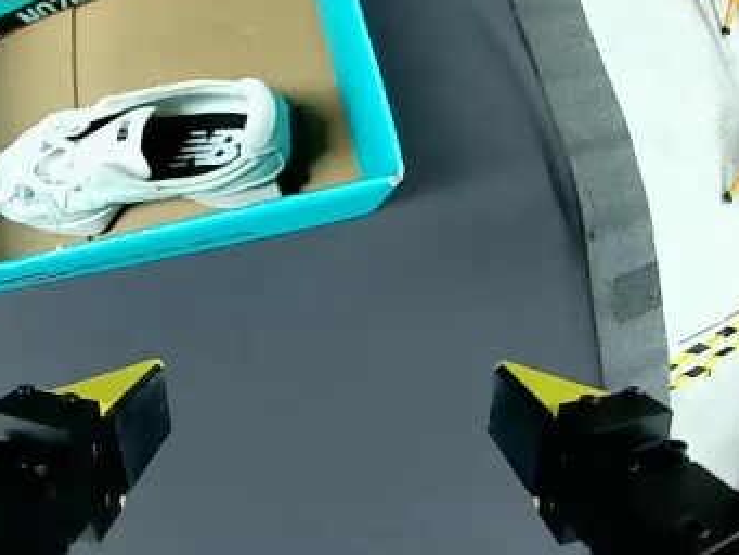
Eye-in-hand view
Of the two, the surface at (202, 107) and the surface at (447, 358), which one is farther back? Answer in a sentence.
Seen from the camera, of the surface at (202, 107) and the surface at (447, 358) the further one is the surface at (447, 358).
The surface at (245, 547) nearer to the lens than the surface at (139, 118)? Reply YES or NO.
NO
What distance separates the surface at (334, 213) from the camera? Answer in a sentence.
Seen from the camera, the surface at (334, 213) lies at a depth of 30.6 centimetres.
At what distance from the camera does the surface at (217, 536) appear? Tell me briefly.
The surface at (217, 536) sits 38.5 centimetres from the camera.
